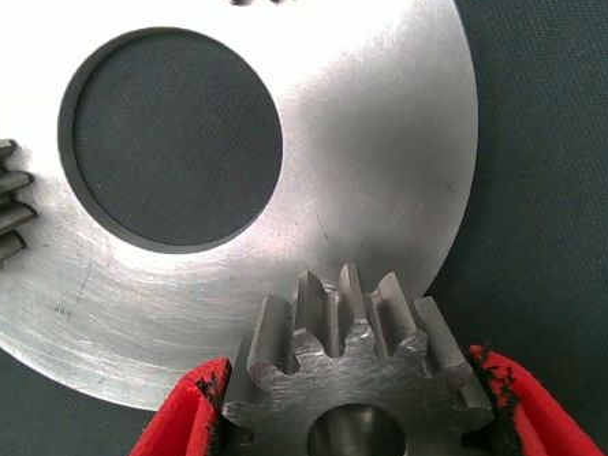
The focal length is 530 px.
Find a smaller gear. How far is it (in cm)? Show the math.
Position in the image: (353, 434)
Endpoints: (224, 409), (489, 403)
Size in pixels = √((489 − 224)² + (409 − 403)²) = 265 px
Actual size ≈ 4.0 cm
Distance from the camera = focal length × actual size / size in pixels = 530 × 4.0 / 265 = 8.0 cm
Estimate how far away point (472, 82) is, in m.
0.11
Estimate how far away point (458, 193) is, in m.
0.12
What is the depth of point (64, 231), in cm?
12.2
